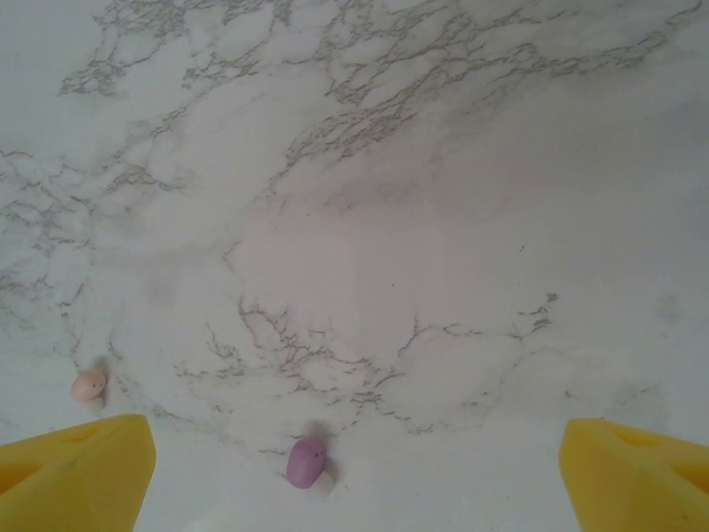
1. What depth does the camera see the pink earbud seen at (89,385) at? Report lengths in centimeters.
Seen from the camera, the pink earbud seen at (89,385) lies at a depth of 25.5cm.
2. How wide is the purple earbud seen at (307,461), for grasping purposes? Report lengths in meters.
The physical width of the purple earbud seen at (307,461) comes out to 0.017m.
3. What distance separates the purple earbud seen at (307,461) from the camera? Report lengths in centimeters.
Seen from the camera, the purple earbud seen at (307,461) lies at a depth of 19.2cm.
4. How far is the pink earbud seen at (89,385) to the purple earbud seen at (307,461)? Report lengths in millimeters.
In the real scene, the pink earbud seen at (89,385) and the purple earbud seen at (307,461) are separated by 151mm, point to point.
